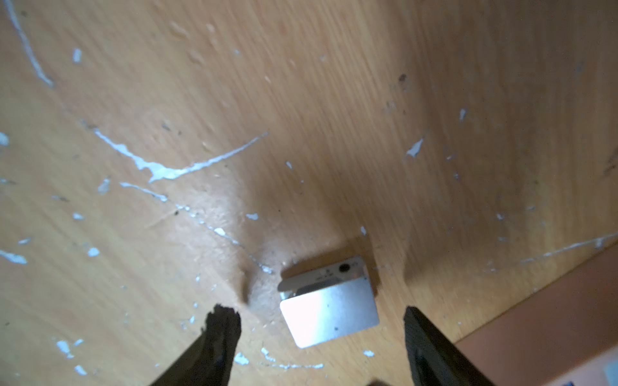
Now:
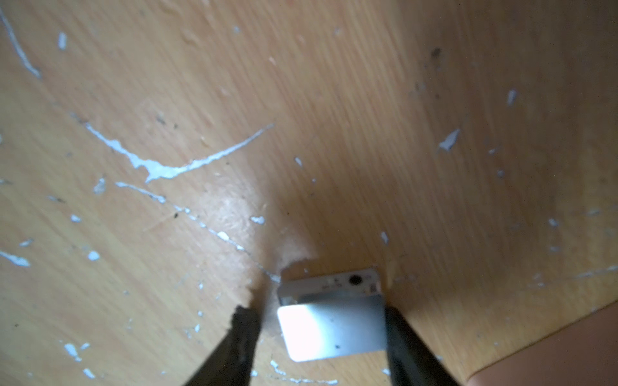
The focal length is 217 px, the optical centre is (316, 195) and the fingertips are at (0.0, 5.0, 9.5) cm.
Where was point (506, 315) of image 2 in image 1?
[466, 297]
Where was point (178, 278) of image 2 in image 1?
[176, 272]
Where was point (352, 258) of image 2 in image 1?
[335, 249]
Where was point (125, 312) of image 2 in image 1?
[121, 306]
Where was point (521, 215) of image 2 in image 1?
[475, 211]
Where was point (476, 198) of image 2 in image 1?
[438, 196]
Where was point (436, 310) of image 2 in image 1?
[408, 295]
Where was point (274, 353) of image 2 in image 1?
[265, 340]
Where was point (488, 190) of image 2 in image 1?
[447, 190]
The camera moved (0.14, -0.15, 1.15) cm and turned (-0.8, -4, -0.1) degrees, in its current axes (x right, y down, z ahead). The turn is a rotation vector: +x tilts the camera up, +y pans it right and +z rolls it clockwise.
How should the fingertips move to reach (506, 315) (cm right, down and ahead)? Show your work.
Same point in image 1: (466, 297)
Lens distortion: small
Corrected for the turn = (466, 297) rotated by (0.8, 4, 0.1) degrees = (488, 299)
Disparity in x = 488 − 506 = -18 px
Pixels from centre = 488 − 316 = 172 px
Depth = (focal length × move right − pixels from centre × move ahead) ÷ disparity = (217 × 0.14 − 172 × 1.15) ÷ (-18) = (30.38 − 197.8) ÷ (-18) = -167.42 ÷ (-18) = 9.3 cm
Right of the camera ≈ 8.2 cm
Down from the camera ≈ 4.8 cm
From the fingertips = (right, down, depth) − fingertips = (8.2, 4.8, 9.3) − (0.0, 5.0, 9.5) = (8.2, -0.2, -0.2) cm
Would closing now pinch that exact spot? no
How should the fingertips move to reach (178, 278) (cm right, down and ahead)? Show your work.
Same point in image 1: (176, 272)
Lens distortion: small
Corrected for the turn = (176, 272) rotated by (0.8, 4, 0.1) degrees = (197, 265)
Disparity in x = 197 − 178 = 19 px
Pixels from centre = 197 − 316 = -119 px
Depth = (focal length × move right − pixels from centre × move ahead) ÷ disparity = (217 × 0.14 − (-119) × 1.15) ÷ 19 = (30.38 − (-136.85)) ÷ 19 = 167.23 ÷ 19 = 8.8 cm
Right of the camera ≈ -5.6 cm
Down from the camera ≈ 3.2 cm
From the fingertips = (right, down, depth) − fingertips = (-5.6, 3.2, 8.8) − (0.0, 5.0, 9.5) = (-5.6, -1.8, -0.7) cm
Would closing now pinch that exact spot? no
